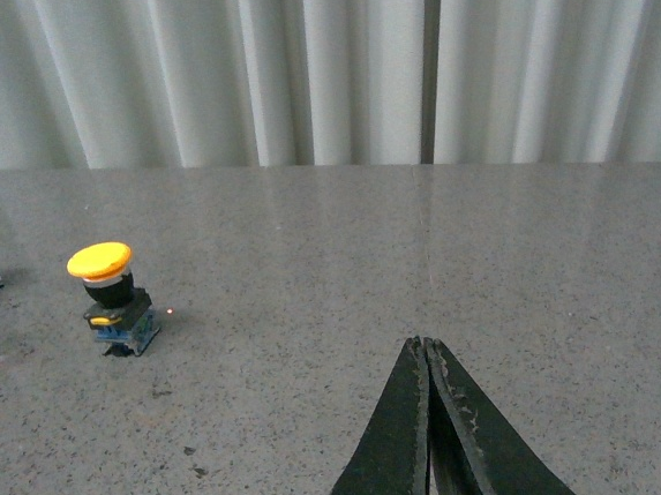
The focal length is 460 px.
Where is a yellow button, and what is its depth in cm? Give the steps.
Location: (100, 261)
Endpoints: (68, 261), (128, 261)
Span in pixels = 128 - 68 = 60 px
True span ≈ 3.8 cm
Distance = focal length × true span / span in pixels = 460 × 3.8 / 60 = 29.1 cm
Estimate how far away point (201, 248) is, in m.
0.47
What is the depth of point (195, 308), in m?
0.38
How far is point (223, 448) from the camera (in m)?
0.26
